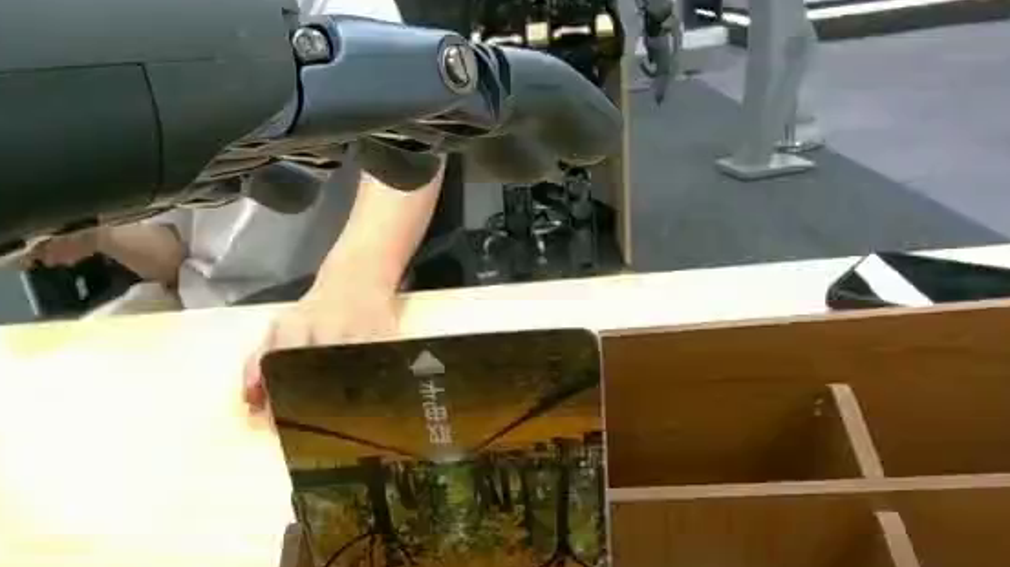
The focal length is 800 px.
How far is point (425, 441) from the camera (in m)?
0.12
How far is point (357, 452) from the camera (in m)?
0.13
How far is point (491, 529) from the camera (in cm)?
12.9
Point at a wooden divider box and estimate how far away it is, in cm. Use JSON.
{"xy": [886, 377], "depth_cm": 13.9}
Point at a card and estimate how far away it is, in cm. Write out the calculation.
Pixel: (447, 480)
Endpoints: (291, 496), (603, 478)
Span in the image = sqrt((603 - 291)^2 + (496 - 478)^2) = 313 px
Real span: about 5.0 cm
Depth = focal length * real span / span in the image = 800 * 5.0 / 313 = 12.8 cm
